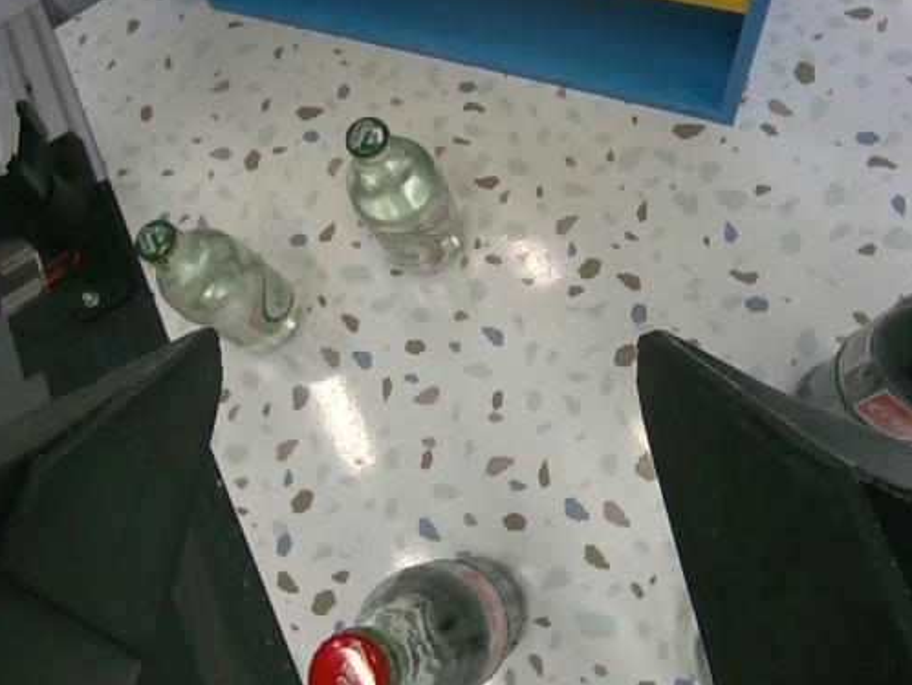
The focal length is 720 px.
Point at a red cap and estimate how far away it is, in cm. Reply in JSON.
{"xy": [352, 660], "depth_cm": 22.2}
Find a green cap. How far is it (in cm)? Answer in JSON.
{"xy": [369, 134], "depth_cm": 42.8}
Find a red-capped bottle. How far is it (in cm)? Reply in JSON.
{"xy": [442, 623], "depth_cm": 28.5}
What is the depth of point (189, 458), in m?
0.130
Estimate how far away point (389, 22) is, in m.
0.663
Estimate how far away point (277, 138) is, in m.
0.652
